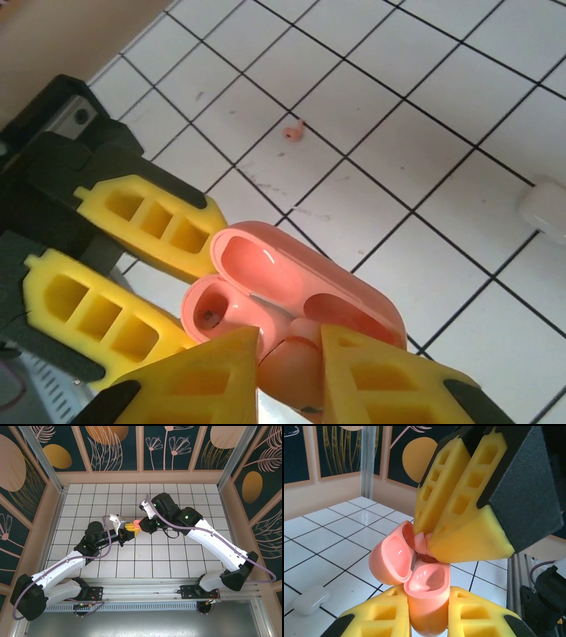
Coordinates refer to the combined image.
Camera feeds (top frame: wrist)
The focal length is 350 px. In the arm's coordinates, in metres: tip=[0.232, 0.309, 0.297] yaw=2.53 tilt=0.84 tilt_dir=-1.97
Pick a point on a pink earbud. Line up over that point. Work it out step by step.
Pink earbud: at (293, 375)
Where the gripper would land: (292, 344)
Offset right in the picture ≈ 0.000 m
Offset up in the picture ≈ -0.007 m
Picture right, in the arm's axes = (cos(yaw), sin(yaw)) = (cos(2.53), sin(2.53)) = (-0.819, 0.574)
Picture up, in the arm's axes = (-sin(yaw), cos(yaw)) = (-0.574, -0.819)
Move = offset right * picture right + offset up * picture up = 0.000 * (-0.819, 0.574) + (-0.007) * (-0.574, -0.819) = (0.004, 0.006) m
New position = tip + move = (0.232, 0.309) + (0.004, 0.006) = (0.236, 0.315) m
Distance to move = sqrt(0.004^2 + 0.006^2) = 0.007 m
Lined up to begin with (within 0.02 m)? 0.007 < 0.02, so yes
